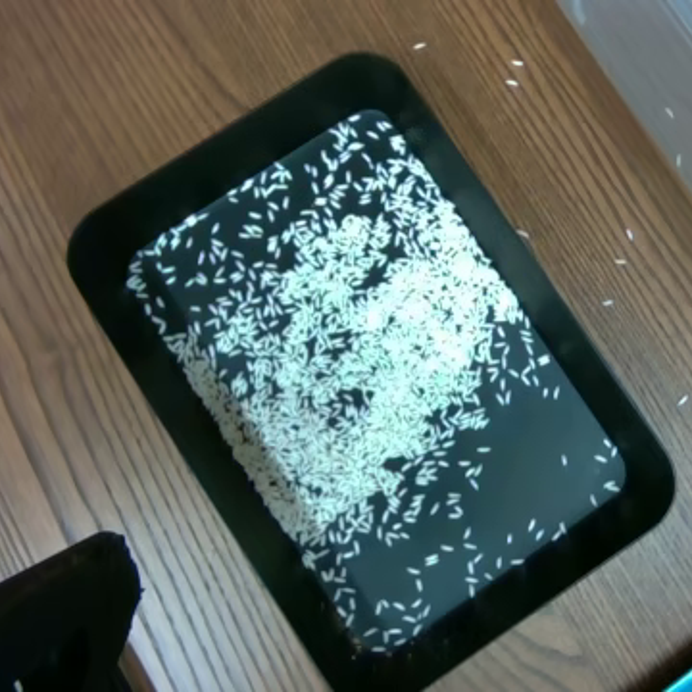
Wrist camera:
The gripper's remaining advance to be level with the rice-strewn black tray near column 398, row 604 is 156 mm.
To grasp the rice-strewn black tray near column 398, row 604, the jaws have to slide left.
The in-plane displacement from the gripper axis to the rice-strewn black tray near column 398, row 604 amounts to 17 mm to the left and 184 mm down.
